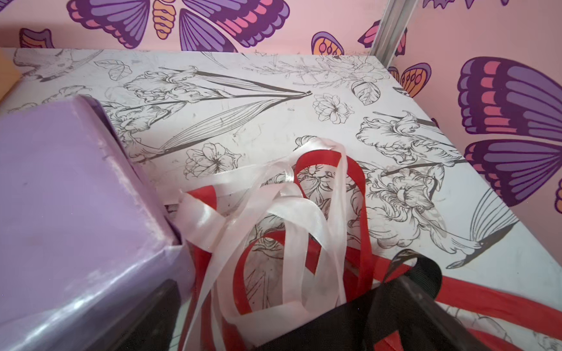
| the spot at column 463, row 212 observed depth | 21.0 centimeters |
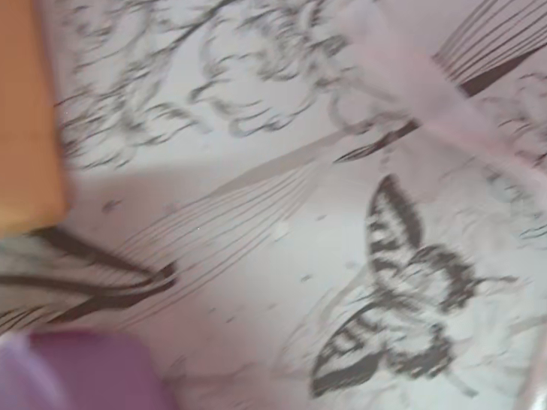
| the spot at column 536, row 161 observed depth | 19.6 centimeters |
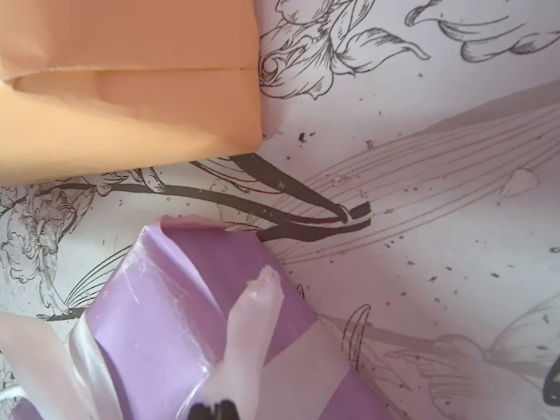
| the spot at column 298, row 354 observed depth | 15.6 centimeters |
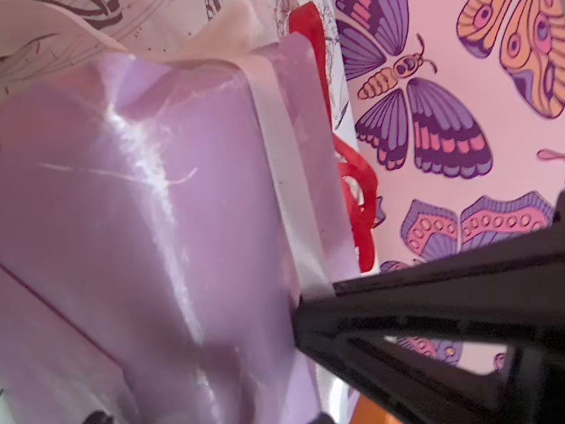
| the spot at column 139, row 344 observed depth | 8.9 centimeters |
